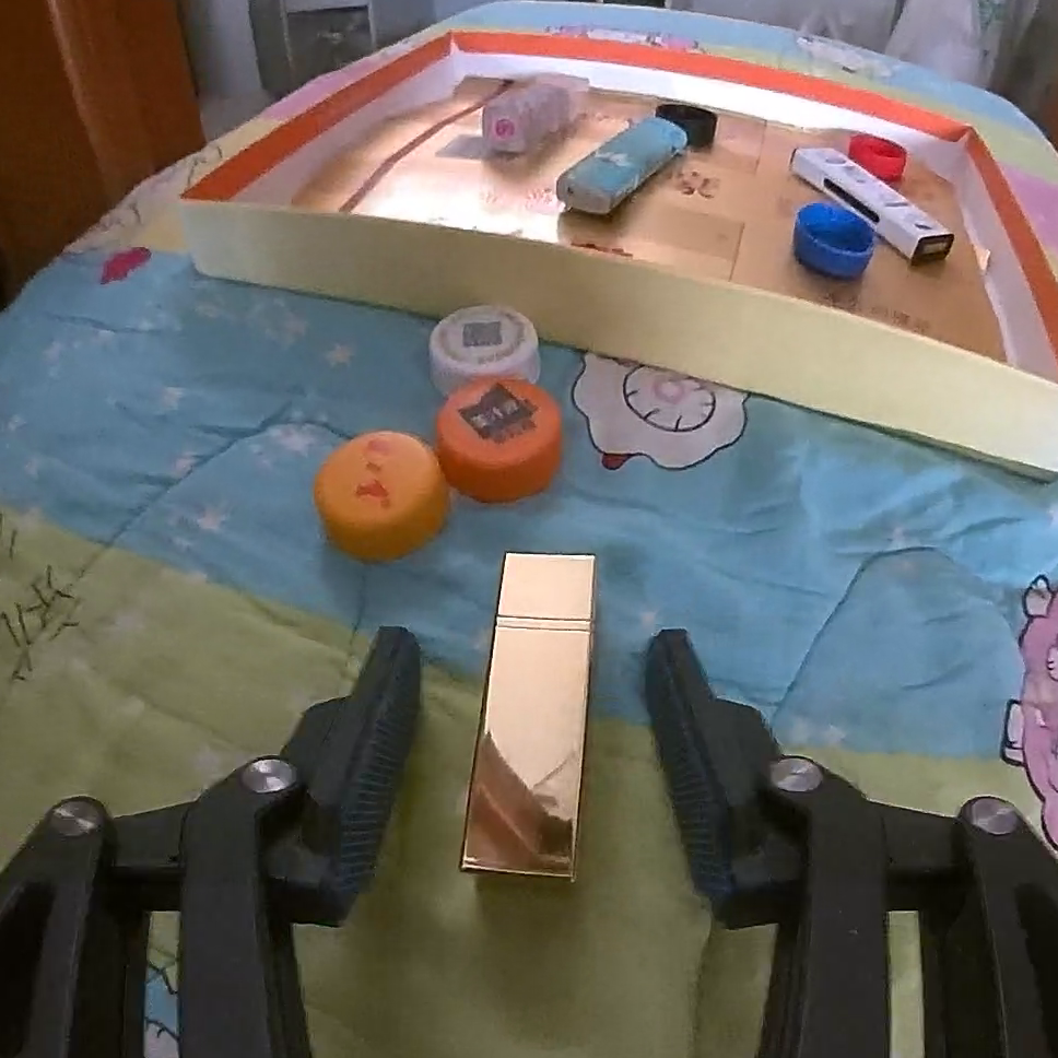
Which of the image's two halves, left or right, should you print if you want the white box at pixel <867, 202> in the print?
Right.
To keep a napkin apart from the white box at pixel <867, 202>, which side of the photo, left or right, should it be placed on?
Left.
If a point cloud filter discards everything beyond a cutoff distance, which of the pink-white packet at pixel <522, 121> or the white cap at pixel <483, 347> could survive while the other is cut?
The white cap.
